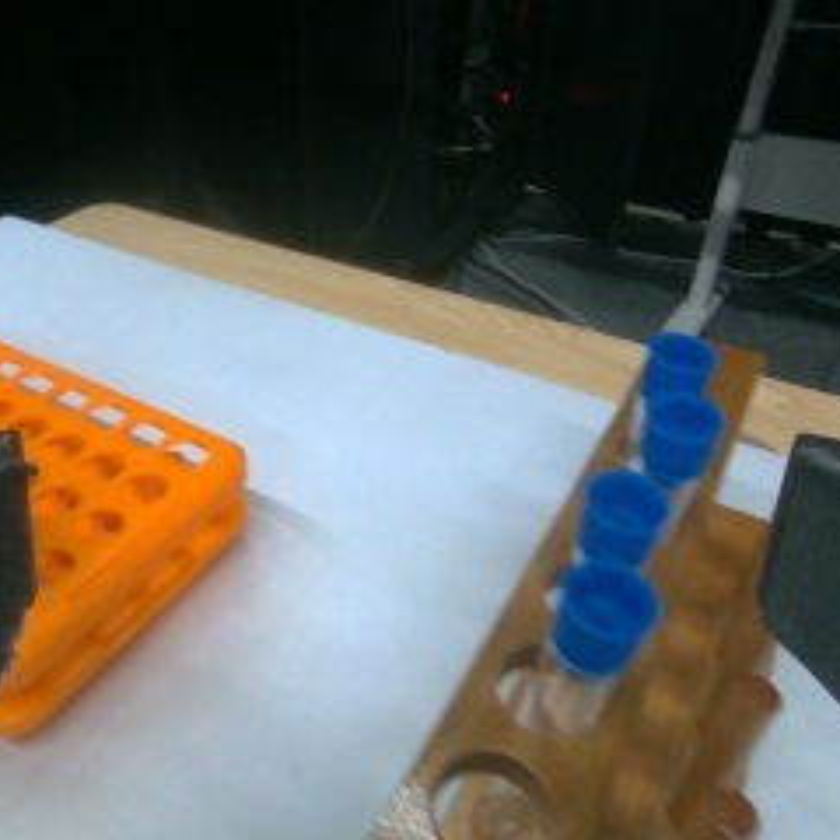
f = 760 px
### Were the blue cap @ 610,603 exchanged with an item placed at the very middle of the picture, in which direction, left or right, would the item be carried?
right

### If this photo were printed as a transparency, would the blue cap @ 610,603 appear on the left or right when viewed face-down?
left

